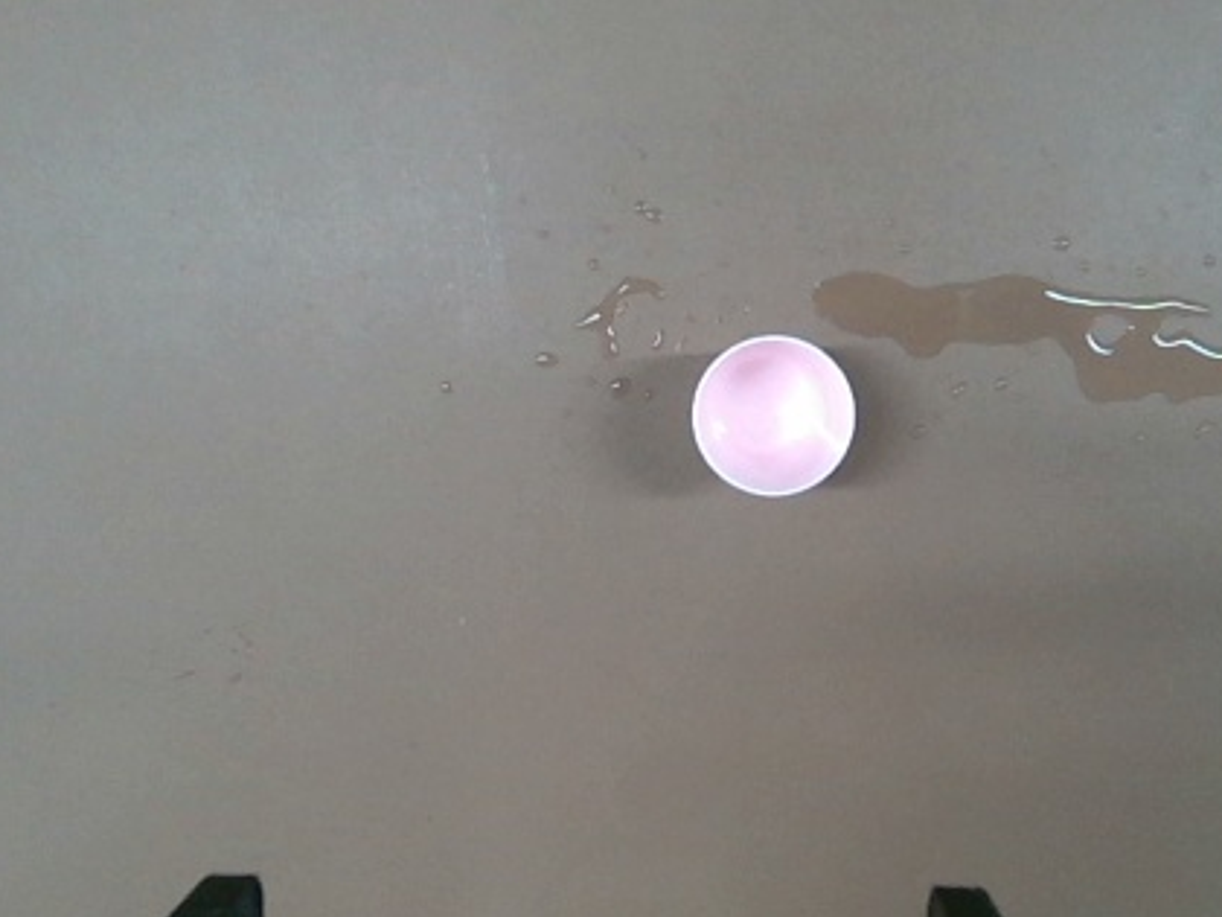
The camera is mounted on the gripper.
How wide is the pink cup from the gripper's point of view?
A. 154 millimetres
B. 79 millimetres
B
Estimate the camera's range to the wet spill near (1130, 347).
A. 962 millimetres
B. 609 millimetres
B
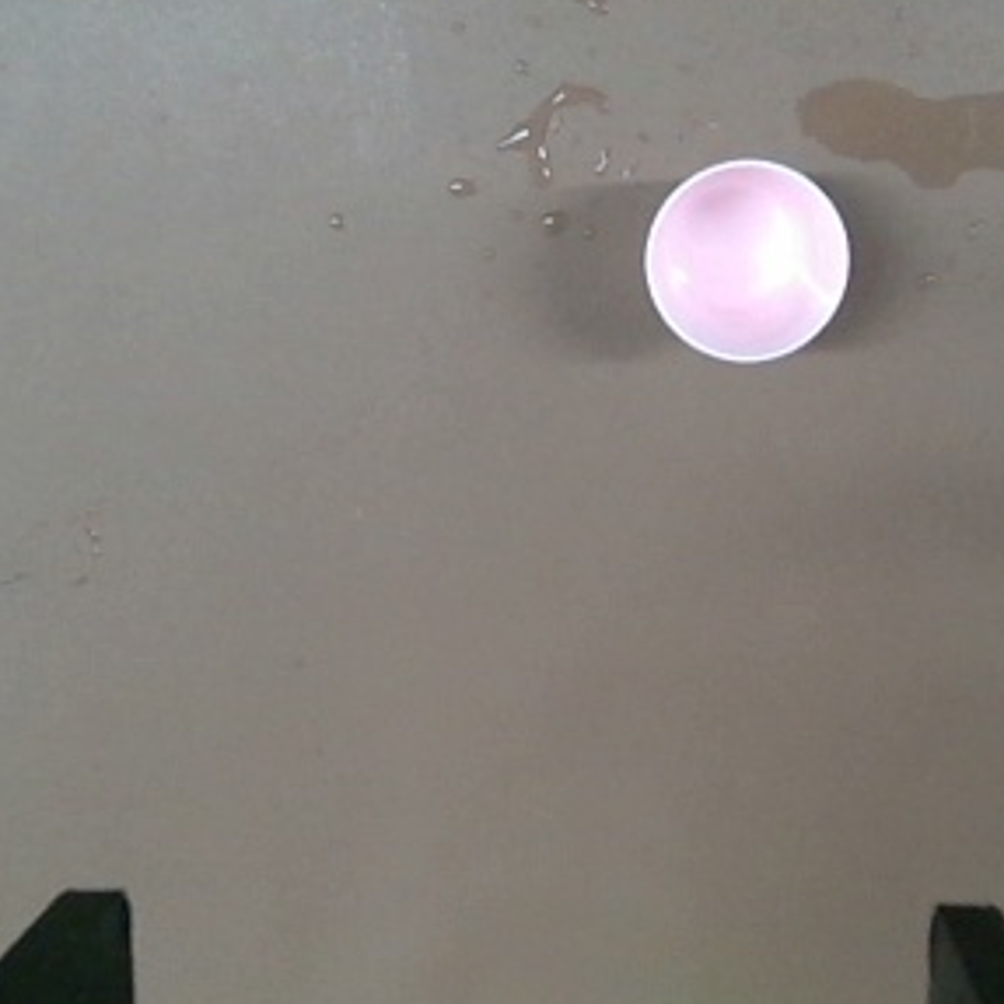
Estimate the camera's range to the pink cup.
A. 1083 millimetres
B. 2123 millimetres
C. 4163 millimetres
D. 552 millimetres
D
